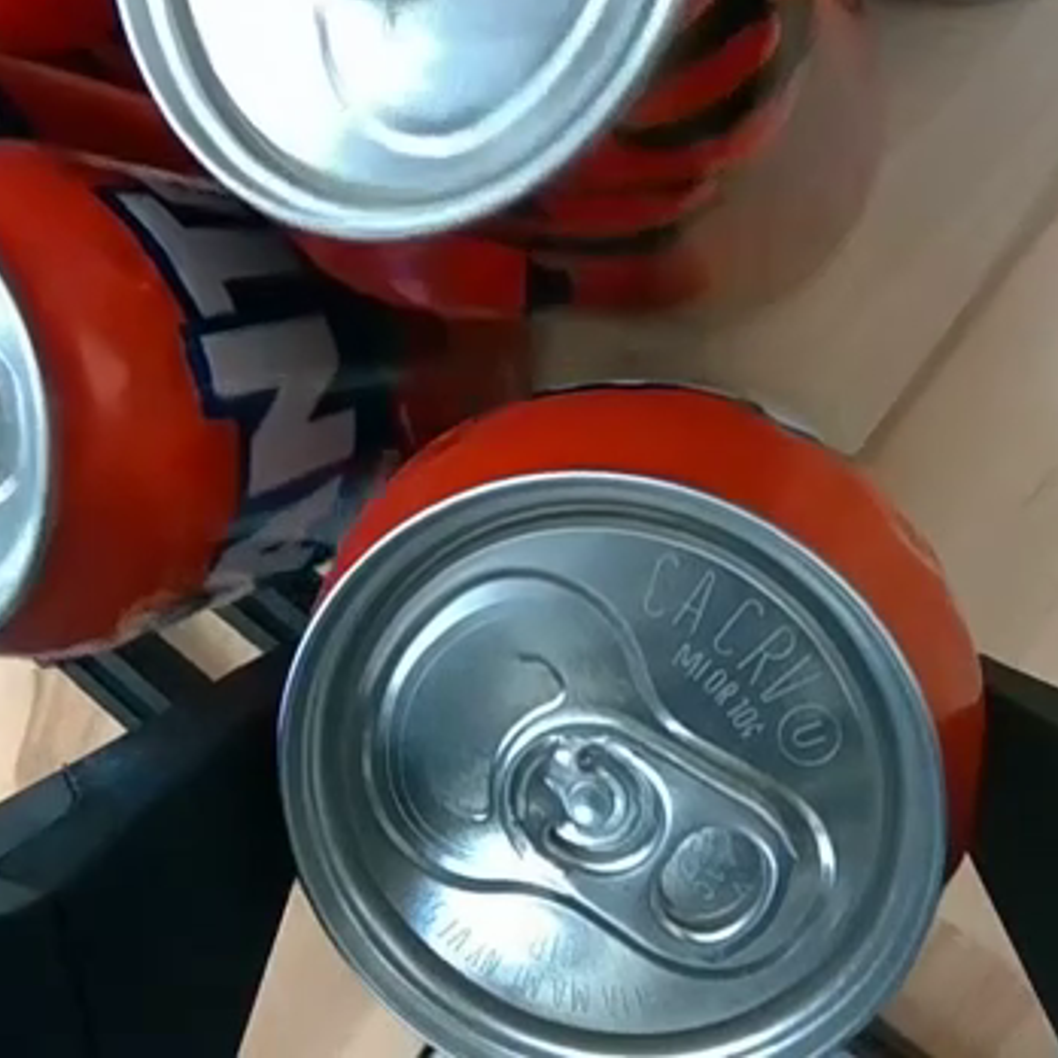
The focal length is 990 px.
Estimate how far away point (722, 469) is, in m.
0.081
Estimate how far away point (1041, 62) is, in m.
0.168
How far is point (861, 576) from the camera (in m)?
0.078
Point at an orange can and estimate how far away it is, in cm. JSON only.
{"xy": [68, 414], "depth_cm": 10.2}
